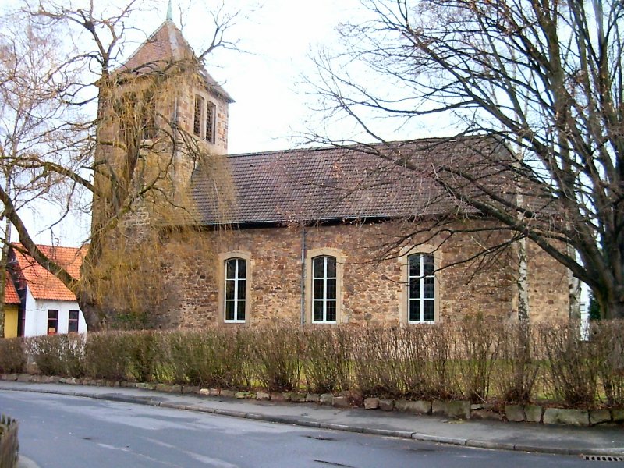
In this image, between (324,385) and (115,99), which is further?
(115,99)

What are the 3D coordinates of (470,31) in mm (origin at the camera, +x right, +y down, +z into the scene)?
(3236, -4127, 13773)

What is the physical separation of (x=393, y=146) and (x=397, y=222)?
3.03 m

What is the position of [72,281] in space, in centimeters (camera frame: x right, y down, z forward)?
(-747, 147, 2109)

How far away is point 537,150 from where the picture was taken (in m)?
13.5

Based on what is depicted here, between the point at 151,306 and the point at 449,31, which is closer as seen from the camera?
the point at 449,31

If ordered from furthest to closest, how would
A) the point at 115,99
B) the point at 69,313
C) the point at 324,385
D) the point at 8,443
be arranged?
the point at 69,313, the point at 115,99, the point at 324,385, the point at 8,443

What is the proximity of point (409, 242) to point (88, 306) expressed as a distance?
1188 centimetres

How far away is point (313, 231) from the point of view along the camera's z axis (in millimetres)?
24031

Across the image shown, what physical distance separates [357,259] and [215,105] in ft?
42.9

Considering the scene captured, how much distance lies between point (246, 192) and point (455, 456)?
1805cm

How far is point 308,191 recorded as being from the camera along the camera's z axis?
2391cm

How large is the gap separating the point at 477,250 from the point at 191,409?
11.3m

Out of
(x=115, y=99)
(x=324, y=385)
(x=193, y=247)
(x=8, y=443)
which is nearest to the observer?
(x=8, y=443)

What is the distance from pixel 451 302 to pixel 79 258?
1195 centimetres

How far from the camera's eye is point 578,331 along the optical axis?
37.0 feet

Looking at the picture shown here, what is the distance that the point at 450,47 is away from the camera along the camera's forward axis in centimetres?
1390

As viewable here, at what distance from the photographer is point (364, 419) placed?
1245 cm

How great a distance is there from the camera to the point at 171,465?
27.8ft

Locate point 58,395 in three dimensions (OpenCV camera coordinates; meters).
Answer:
(-6.57, 4.17, 17.47)

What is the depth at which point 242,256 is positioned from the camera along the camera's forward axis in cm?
2514

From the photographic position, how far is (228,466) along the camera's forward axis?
844cm

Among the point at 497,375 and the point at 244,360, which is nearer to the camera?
the point at 497,375
